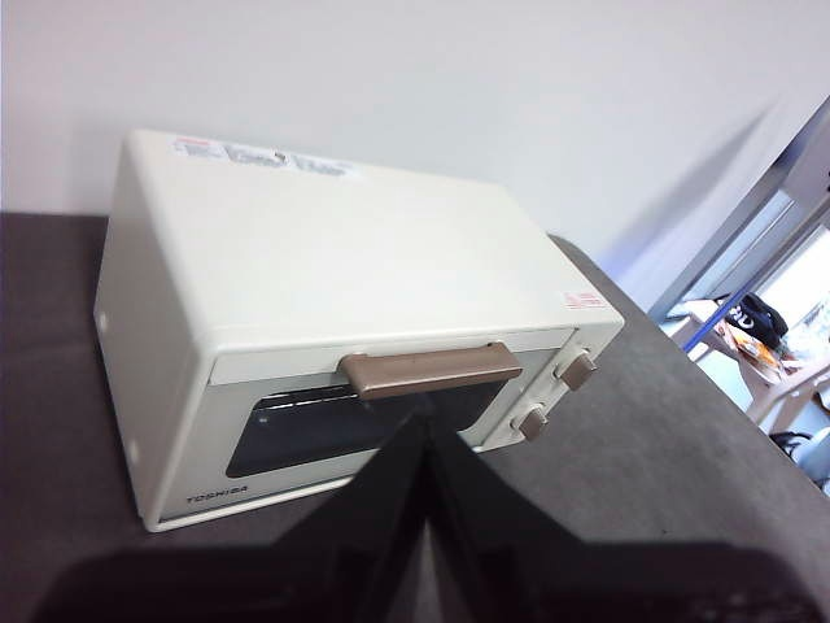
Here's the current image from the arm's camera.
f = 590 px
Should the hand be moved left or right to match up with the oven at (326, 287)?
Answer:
Left for the oven at (326, 287).
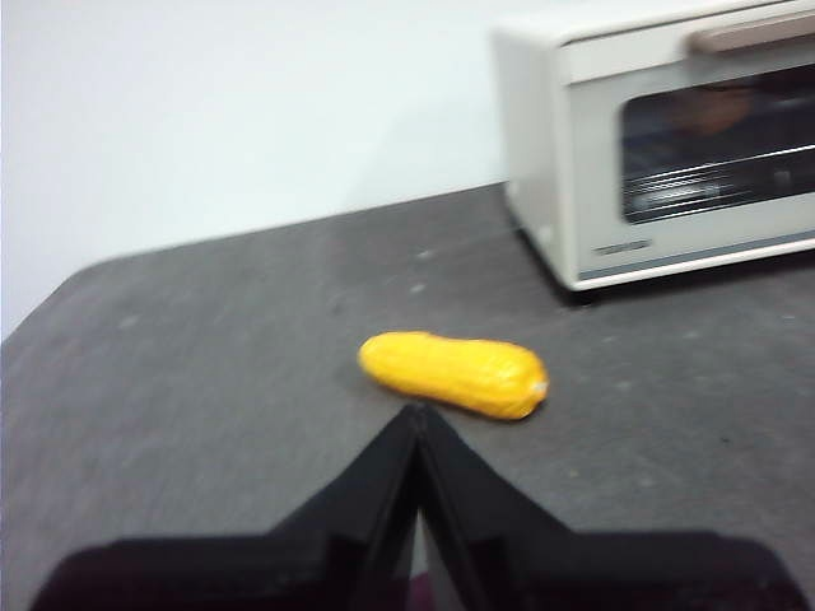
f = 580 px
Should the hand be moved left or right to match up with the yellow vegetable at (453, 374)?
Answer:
Right for the yellow vegetable at (453, 374).
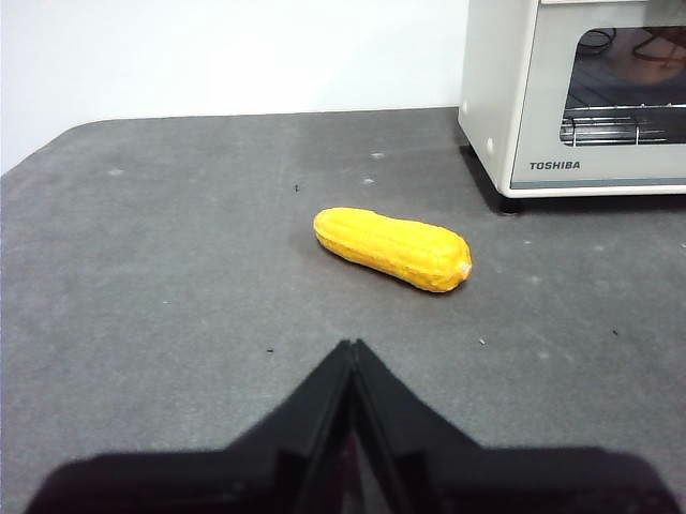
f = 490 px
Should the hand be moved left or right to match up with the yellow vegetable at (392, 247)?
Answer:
Right for the yellow vegetable at (392, 247).
